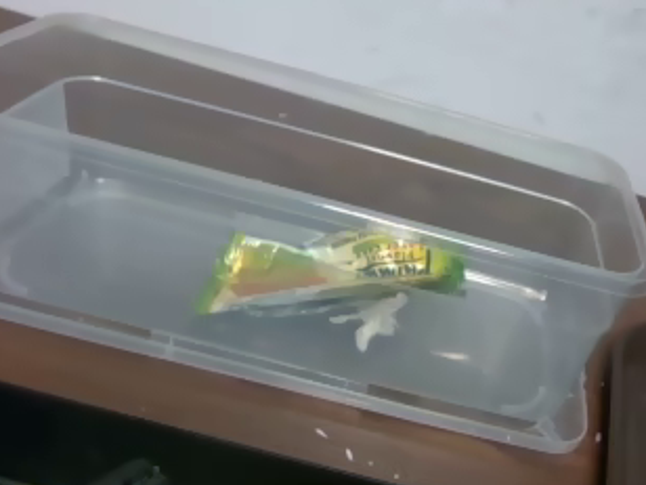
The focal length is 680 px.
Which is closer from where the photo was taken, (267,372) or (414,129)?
(267,372)

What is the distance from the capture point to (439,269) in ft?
0.958

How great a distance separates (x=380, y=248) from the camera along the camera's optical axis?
30.0cm

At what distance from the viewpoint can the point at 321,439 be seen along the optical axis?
1.006 feet

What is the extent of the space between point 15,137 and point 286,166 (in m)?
0.159

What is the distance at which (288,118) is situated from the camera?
15.79 inches

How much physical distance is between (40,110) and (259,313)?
0.161 m

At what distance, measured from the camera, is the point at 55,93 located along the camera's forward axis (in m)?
0.390

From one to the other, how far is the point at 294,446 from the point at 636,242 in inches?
6.94

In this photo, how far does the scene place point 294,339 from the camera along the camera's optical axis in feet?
1.095

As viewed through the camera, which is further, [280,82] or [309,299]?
[280,82]

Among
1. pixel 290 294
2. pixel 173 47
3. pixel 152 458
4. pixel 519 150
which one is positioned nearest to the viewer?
pixel 152 458

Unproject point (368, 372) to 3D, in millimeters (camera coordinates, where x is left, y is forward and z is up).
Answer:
(-22, 325, -62)

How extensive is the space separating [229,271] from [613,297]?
17.5 centimetres

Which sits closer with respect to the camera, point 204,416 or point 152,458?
point 152,458

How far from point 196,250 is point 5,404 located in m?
0.097

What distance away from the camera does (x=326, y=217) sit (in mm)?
282

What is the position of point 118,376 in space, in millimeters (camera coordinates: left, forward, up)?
(89, 324, -60)

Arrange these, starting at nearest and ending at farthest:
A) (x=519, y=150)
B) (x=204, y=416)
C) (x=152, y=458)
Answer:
1. (x=152, y=458)
2. (x=204, y=416)
3. (x=519, y=150)

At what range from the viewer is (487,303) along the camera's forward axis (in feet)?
0.936

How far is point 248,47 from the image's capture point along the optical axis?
24.08 inches

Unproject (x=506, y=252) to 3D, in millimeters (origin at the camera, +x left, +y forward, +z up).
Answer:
(-73, 264, -4)

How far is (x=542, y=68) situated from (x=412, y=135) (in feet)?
0.735
